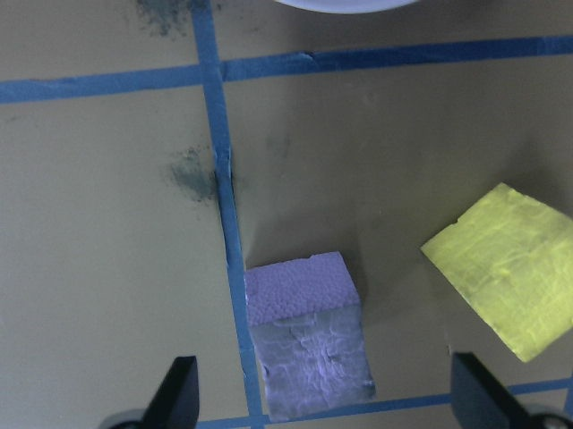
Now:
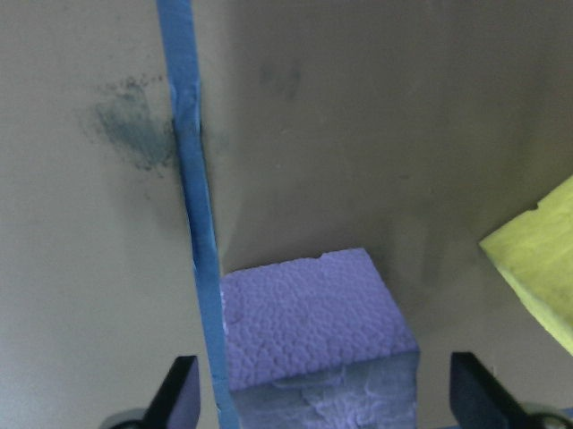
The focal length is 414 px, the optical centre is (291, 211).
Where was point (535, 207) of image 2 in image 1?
[456, 222]
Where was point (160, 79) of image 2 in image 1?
[208, 147]
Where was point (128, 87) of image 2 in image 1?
[189, 153]
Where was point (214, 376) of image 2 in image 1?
[240, 346]
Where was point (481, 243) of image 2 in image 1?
[421, 248]
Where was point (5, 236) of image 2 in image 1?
[111, 244]
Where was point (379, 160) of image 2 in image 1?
[344, 192]
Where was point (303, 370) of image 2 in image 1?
[291, 315]
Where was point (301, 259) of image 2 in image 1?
[297, 259]
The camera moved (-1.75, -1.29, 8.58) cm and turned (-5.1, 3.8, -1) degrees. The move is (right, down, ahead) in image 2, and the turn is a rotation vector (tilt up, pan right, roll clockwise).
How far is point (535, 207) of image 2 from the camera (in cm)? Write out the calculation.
In image 1: (456, 222)
Lens distortion: small
Corrected for the turn = (456, 222) rotated by (5.1, -3.8, 1) degrees = (425, 188)
Shift in x = 425 - 535 = -110 px
Pixels from centre = 425 - 291 = 134 px
Depth = (focal length * move right - pixels from centre * move ahead) / shift = (414 * (-1.75) - 134 * 8.58) / (-110) = (-724.5 - 1149.72) / (-110) = -1874.22 / (-110) = 17.0 cm
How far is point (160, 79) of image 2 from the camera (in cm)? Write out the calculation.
In image 1: (208, 147)
Lens distortion: small
Corrected for the turn = (208, 147) rotated by (5.1, -3.8, 1) degrees = (179, 106)
Shift in y = 106 - 79 = 27 px
Pixels from centre = 106 - 211 = -105 px
Depth = (focal length * move down - pixels from centre * move ahead) / shift = (414 * (-1.29) - (-105) * 8.58) / 27 = (-534.06 - (-900.9)) / 27 = 366.84 / 27 = 13.6 cm
